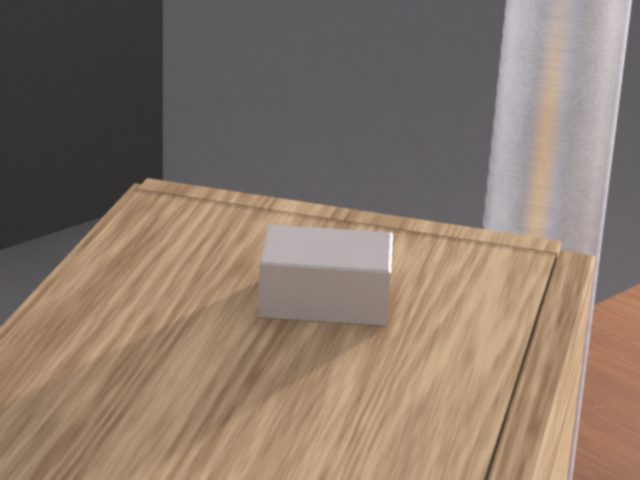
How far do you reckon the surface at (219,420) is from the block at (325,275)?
3 inches
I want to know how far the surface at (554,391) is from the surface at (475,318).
2 inches
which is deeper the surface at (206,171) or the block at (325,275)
the surface at (206,171)
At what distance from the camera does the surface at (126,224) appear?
26 inches
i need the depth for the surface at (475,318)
23 inches
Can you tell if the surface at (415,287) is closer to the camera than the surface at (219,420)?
no
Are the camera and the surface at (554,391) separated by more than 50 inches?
no
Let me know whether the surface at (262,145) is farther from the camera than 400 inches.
no
